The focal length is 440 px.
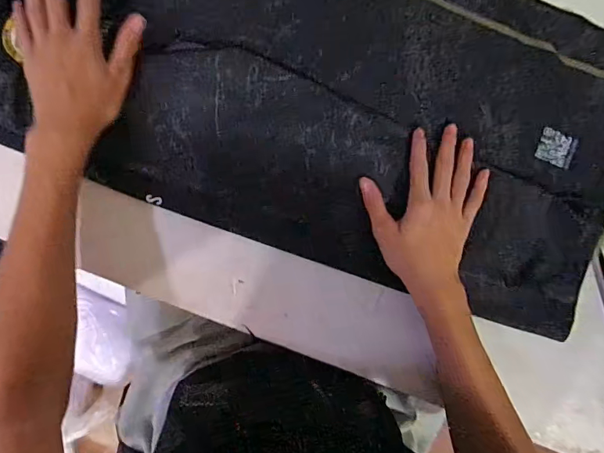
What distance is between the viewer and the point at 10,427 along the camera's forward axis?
0.28m

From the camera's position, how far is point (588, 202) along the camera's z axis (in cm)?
50.5

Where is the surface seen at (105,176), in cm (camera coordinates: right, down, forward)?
(-20.0, -5.1, 43.3)

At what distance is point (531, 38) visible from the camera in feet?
1.68

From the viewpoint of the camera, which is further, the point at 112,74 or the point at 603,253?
the point at 603,253

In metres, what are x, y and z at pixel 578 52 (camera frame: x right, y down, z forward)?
(0.306, -0.194, 0.529)

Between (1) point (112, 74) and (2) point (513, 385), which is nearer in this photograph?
(1) point (112, 74)

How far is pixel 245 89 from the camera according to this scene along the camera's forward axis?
45.6 cm

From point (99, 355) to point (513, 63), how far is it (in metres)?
1.13

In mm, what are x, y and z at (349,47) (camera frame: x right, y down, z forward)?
(48, -189, 481)

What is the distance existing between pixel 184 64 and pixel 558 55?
1.376ft

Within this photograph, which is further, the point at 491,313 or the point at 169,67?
the point at 491,313

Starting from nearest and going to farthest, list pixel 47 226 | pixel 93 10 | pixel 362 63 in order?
pixel 47 226 < pixel 93 10 < pixel 362 63

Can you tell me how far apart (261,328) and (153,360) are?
0.15 m

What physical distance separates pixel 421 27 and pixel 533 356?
38.4 cm

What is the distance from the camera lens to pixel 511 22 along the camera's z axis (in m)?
0.50

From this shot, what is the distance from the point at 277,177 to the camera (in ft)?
1.54

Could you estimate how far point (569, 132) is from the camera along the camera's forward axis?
20.38 inches

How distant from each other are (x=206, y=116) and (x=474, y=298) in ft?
1.18

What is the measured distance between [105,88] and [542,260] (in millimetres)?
488

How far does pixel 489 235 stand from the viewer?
52.0cm

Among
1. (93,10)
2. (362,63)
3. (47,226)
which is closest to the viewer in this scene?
(47,226)

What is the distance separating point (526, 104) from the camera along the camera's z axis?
51.7 centimetres
